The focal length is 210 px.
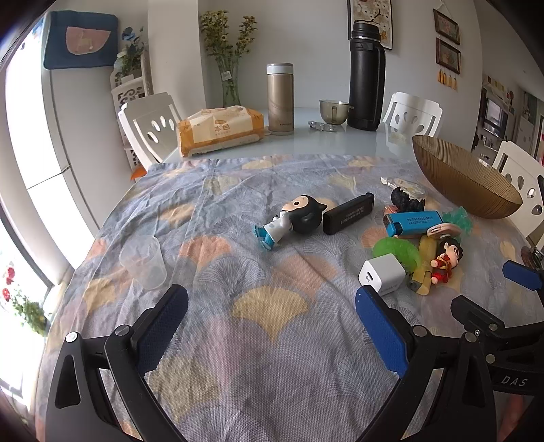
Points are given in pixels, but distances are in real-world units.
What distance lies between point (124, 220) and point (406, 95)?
3.673 ft

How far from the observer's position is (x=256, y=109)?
2.985ft

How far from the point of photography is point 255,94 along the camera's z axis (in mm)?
879

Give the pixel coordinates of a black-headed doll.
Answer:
(292,219)

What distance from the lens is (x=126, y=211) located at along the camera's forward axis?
260 mm

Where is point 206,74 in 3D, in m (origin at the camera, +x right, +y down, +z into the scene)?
(-0.268, -0.654, 0.692)

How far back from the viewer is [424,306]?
0.451 ft

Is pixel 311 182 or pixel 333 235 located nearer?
pixel 333 235

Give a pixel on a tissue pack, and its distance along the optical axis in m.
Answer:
(221,129), 0.406 m

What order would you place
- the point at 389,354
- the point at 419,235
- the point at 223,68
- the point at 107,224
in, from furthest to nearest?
the point at 223,68, the point at 107,224, the point at 419,235, the point at 389,354

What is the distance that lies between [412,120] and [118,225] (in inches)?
41.56

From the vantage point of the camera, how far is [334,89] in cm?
86.6

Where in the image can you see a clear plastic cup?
(143, 262)

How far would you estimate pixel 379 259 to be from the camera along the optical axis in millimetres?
151

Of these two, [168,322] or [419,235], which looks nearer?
[168,322]

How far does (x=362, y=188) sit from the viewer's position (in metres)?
0.287

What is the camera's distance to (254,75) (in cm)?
80.9

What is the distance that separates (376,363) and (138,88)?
4.098ft

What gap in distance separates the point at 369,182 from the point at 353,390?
11.39 inches

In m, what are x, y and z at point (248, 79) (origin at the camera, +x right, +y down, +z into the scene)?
(-0.103, -0.710, 0.818)

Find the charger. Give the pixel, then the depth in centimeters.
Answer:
(383,275), 13.8 centimeters
